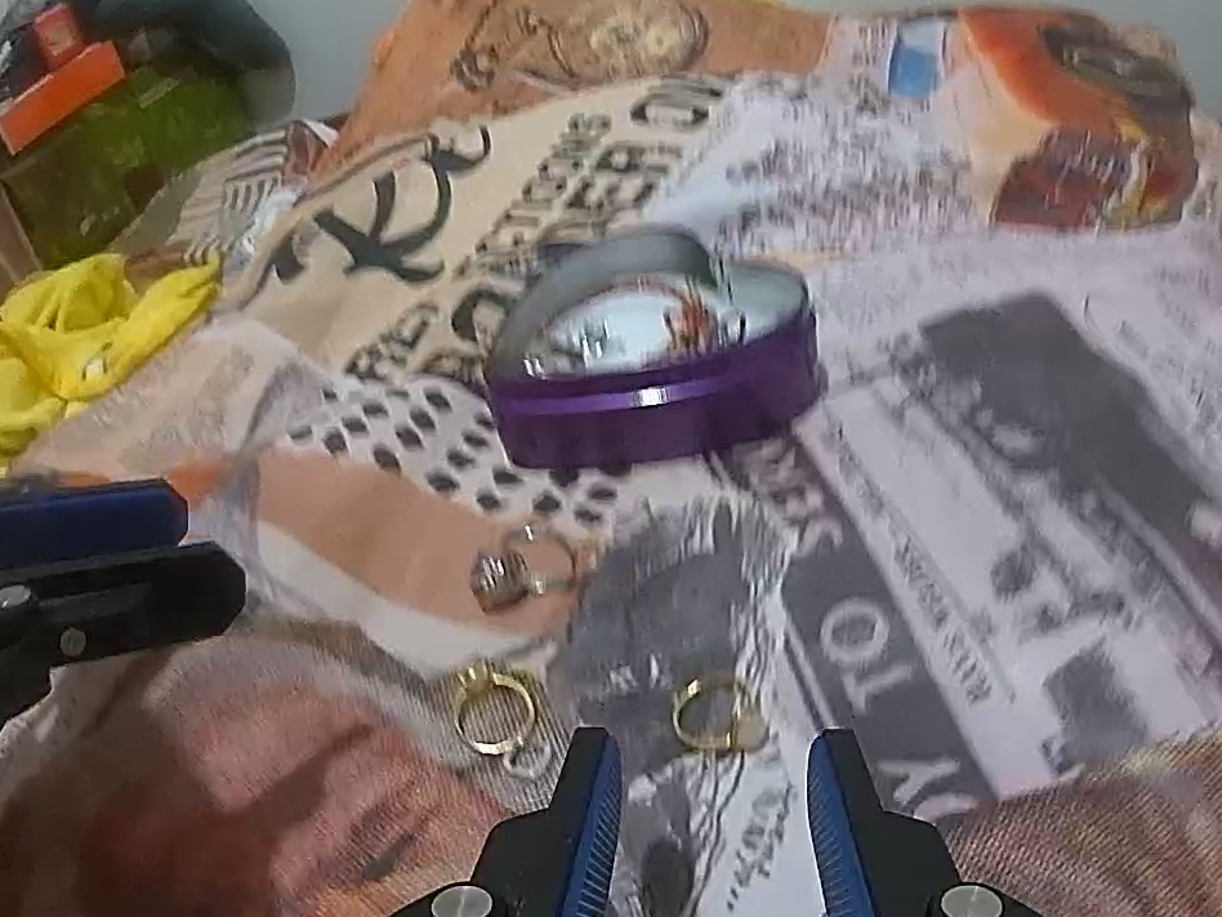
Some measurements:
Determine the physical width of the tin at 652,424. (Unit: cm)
About 9.8 cm.
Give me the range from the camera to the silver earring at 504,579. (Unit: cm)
About 20.5 cm.
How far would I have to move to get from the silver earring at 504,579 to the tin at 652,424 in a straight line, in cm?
About 6.0 cm.
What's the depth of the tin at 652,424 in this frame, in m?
About 0.224 m.
